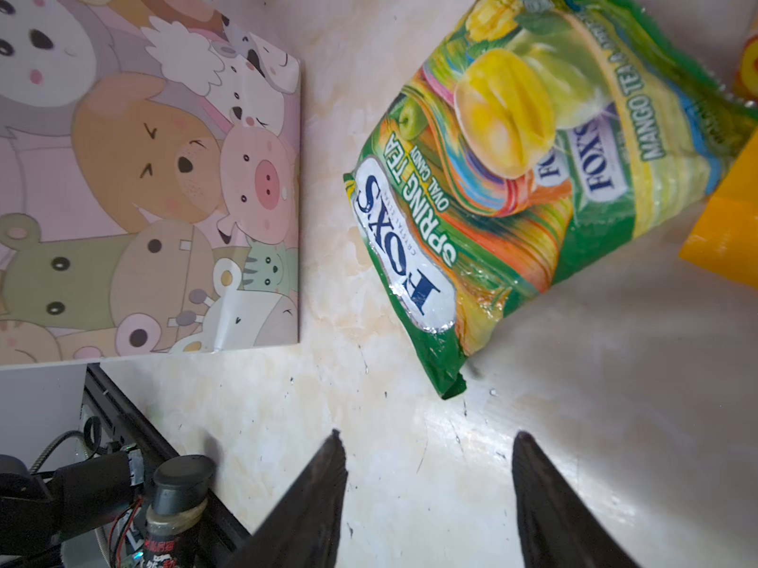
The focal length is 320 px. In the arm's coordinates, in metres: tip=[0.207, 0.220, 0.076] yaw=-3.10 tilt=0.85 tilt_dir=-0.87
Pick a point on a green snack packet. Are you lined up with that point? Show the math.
Green snack packet: at (501, 197)
Where the gripper would land if lowered straight down: (501, 407)
Error right in the picture ≈ 0.020 m
Error up in the picture ≈ 0.076 m
Picture right, in the arm's axes = (cos(yaw), sin(yaw)) = (cos(-3.10), sin(-3.10)) = (-0.999, -0.042)
Picture up, in the arm's axes = (-sin(yaw), cos(yaw)) = (0.042, -0.999)
Move = error right * picture right + error up * picture up = 0.020 * (-0.999, -0.042) + 0.076 * (0.042, -0.999) = (-0.017, -0.077) m
Target = tip + move = (0.207, 0.220) + (-0.017, -0.077) = (0.190, 0.143) m
Distance to move = sqrt((-0.017)^2 + (-0.077)^2) = 0.079 m
Lined up (within 0.02 m)? 0.079 >= 0.02, so no
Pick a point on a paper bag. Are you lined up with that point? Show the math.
Paper bag: at (132, 171)
Where the gripper would land if lowered straight down: (501, 407)
Error right in the picture ≈ -0.135 m
Error up in the picture ≈ 0.103 m
Picture right, in the arm's axes = (cos(yaw), sin(yaw)) = (cos(-3.10), sin(-3.10)) = (-0.999, -0.042)
Picture up, in the arm's axes = (-sin(yaw), cos(yaw)) = (0.042, -0.999)
Move = error right * picture right + error up * picture up = -0.135 * (-0.999, -0.042) + 0.103 * (0.042, -0.999) = (0.139, -0.097) m
Target = tip + move = (0.207, 0.220) + (0.139, -0.097) = (0.346, 0.123) m
Distance to move = sqrt(0.139^2 + (-0.097)^2) = 0.169 m
Lined up (within 0.02 m)? 0.169 >= 0.02, so no
